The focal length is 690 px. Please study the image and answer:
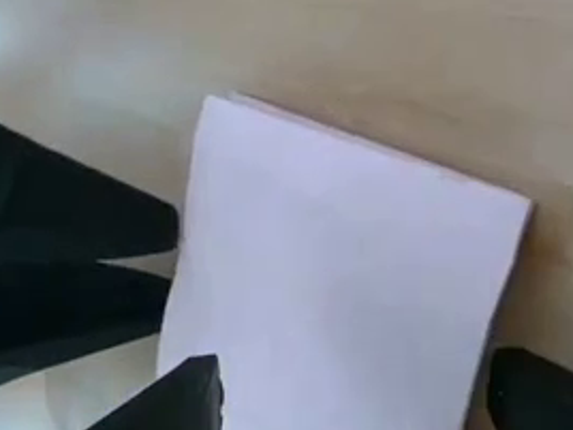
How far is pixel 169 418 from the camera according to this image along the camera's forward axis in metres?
0.08

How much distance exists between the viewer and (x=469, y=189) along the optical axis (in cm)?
10.8

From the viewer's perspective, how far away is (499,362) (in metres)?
0.10

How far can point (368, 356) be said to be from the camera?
121 mm

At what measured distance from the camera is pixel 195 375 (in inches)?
3.70

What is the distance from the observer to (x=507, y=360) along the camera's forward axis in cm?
10.2

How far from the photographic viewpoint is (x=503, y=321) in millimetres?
111

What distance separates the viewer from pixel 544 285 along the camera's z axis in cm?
10.6

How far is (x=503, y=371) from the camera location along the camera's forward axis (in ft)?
0.34
